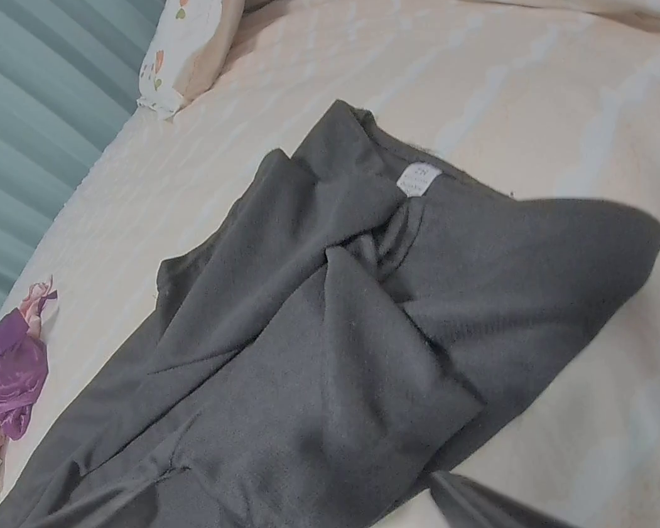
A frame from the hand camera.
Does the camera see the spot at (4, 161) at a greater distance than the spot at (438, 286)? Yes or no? yes
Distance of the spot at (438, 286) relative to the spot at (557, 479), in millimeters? 83 mm
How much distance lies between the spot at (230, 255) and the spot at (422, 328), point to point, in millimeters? 127 mm
